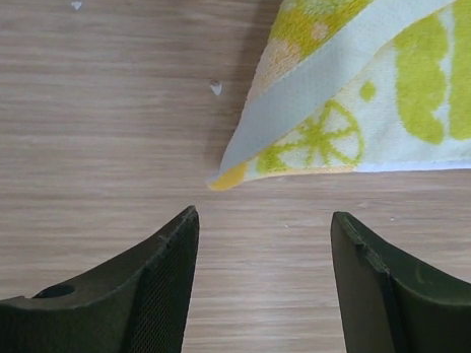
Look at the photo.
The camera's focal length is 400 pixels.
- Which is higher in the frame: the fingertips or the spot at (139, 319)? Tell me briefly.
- The fingertips are higher in the frame.
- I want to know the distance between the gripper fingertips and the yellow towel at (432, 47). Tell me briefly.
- The gap is 10.5 centimeters.
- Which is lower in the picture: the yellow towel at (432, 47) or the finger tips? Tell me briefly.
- The finger tips are lower in the picture.
